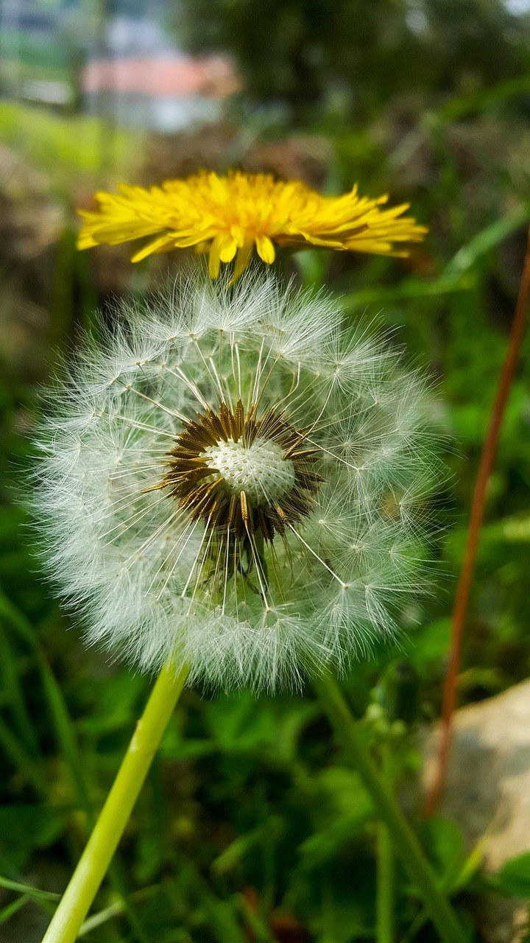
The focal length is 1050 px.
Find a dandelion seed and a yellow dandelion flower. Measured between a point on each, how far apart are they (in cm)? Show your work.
Dandelion seed: at (235, 485), depth ≈ 12.0 cm
Yellow dandelion flower: at (244, 219), depth ≈ 12.5 cm
Gap in the image plane ≈ 3.2 cm
Depth gap = 12.5 − 12.0 = 0.5 cm
Total distance = √(gap in the image plane² + depth gap²) = √(3.2² + 0.5²) = 3.2 cm
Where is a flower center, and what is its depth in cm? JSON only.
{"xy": [241, 471], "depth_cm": 12.0}
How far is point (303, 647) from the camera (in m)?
0.116
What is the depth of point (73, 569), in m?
0.125
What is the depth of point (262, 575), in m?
0.120
